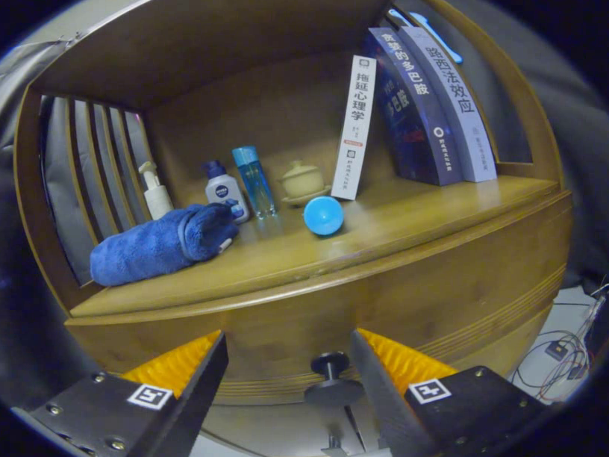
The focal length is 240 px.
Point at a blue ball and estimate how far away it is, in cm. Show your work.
Pixel: (324, 215)
Edges: (305, 223), (341, 209)
Size in the image = √((341 − 305)² + (223 − 209)²) = 39 px
Physical size ≈ 3.1 cm
Distance = focal length × physical size / size in the image = 240 × 3.1 / 39 = 19.1 cm
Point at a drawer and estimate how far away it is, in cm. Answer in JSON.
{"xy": [464, 292], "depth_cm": 13.3}
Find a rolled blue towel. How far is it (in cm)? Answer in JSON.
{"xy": [157, 243], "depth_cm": 20.7}
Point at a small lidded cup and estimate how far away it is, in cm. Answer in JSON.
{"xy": [302, 181], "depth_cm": 36.1}
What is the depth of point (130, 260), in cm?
20.9
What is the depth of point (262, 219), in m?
0.387
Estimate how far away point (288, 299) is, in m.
0.135
